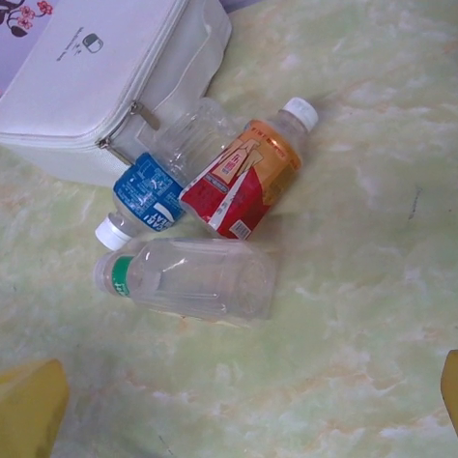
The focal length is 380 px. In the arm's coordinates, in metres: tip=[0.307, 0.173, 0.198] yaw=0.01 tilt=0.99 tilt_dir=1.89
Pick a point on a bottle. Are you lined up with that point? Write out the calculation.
Bottle: pixel (248, 177)
Where the gripper would land if lowered straight down: (373, 402)
Error right in the image ≈ -0.058 m
Error up in the image ≈ 0.158 m
Image right, in the arm's axes = (cos(yaw), sin(yaw)) = (cos(0.01), sin(0.01)) = (1.000, 0.010)
Image up, in the arm's axes = (-sin(yaw), cos(yaw)) = (-0.010, 1.000)
Move = error right × image right + error up × image up = -0.058 × (1.000, 0.010) + 0.158 × (-0.010, 1.000) = (-0.060, 0.157) m
New position = tip + move = (0.307, 0.173) + (-0.060, 0.157) = (0.247, 0.330) m
Distance to move = √((-0.060)² + 0.157²) = 0.168 m
Lined up (within 0.02 m)? 0.168 ≥ 0.02, so no
